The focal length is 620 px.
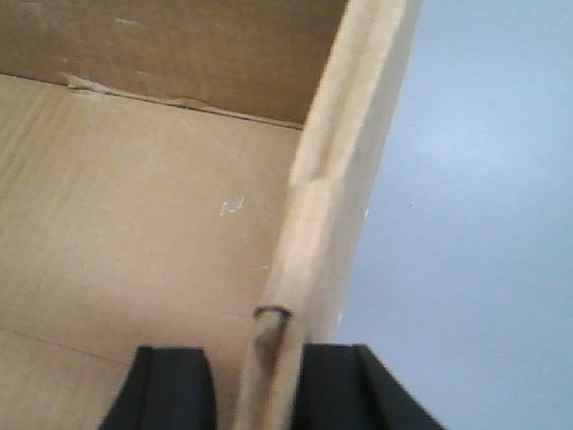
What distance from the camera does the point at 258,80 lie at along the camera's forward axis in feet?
1.038

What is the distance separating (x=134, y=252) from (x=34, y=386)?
78 mm

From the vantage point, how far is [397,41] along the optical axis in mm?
112

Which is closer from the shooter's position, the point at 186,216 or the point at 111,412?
the point at 111,412

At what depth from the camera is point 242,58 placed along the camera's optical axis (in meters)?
0.305

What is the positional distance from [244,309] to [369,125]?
0.665 ft

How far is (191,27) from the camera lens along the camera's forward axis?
0.294 meters

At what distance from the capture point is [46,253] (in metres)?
0.315

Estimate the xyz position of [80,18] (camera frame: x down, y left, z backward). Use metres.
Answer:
(-0.098, 0.103, -0.308)

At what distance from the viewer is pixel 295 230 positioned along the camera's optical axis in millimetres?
94

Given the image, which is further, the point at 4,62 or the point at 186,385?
the point at 4,62

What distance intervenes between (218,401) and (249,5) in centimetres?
17.4

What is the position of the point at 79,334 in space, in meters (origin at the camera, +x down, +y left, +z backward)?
(0.057, 0.099, -0.294)

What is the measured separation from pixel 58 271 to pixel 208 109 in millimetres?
119

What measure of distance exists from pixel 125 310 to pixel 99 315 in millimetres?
13

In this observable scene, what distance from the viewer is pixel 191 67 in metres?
0.321

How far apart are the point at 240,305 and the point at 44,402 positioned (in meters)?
0.099

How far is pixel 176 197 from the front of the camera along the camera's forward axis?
12.85 inches

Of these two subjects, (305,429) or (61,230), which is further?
(61,230)

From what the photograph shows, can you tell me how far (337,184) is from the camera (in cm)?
9.5

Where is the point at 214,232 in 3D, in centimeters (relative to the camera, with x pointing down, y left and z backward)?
(0.9, 3.7, -31.8)
